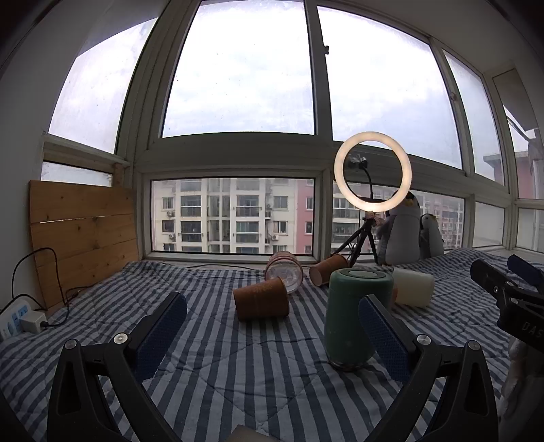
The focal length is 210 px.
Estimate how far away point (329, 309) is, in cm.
21.9
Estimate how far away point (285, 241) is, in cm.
78.2
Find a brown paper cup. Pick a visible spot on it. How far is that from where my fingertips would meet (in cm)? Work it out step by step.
Where the fingertips would meet: at (272, 286), depth ≈ 13.1 cm
Brown paper cup: at (263, 300), depth ≈ 32.3 cm
Forward = object depth − fingertip depth = 32.3 − 13.1 = 19.2 cm
Right of the fingertips ≈ -1.5 cm
Down from the fingertips ≈ 7.4 cm
Total distance = √(forward² + right² + down²) = √(19.2² + (-1.5)² + 7.4²) = 20.6 cm
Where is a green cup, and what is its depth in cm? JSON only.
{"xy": [348, 345], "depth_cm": 19.6}
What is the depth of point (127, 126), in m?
0.586
